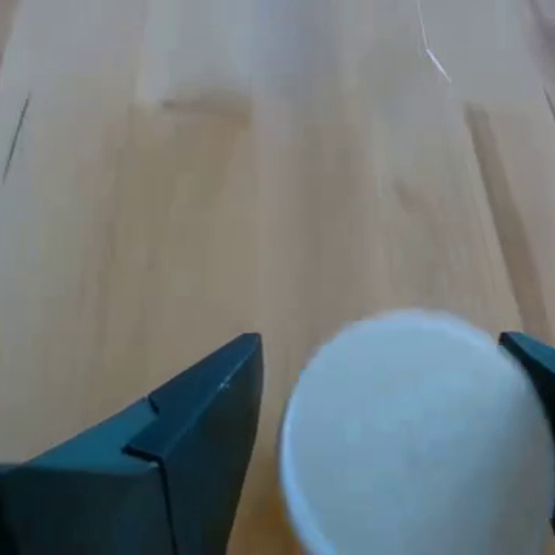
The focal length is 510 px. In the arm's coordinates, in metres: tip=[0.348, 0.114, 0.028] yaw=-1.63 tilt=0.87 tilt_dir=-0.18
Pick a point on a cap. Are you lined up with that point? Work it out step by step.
Cap: pixel (410, 424)
Where the gripper would land if lowered straight down: (395, 365)
Offset right in the picture ≈ -0.005 m (measured parallel to the ground, though from here the point appears right of the landing spot)
Offset up in the picture ≈ -0.018 m
Picture right, in the arm's axes = (cos(yaw), sin(yaw)) = (cos(-1.63), sin(-1.63)) = (-0.059, -0.998)
Picture up, in the arm's axes = (-sin(yaw), cos(yaw)) = (0.998, -0.059)
Move = offset right × picture right + offset up × picture up = -0.005 × (-0.059, -0.998) + (-0.018) × (0.998, -0.059) = (-0.018, 0.006) m
Target = tip + move = (0.348, 0.114) + (-0.018, 0.006) = (0.330, 0.120) m
Length of the move = √((-0.018)² + 0.006²) = 0.019 m
Lined up (within 0.02 m)? 0.019 < 0.02, so yes
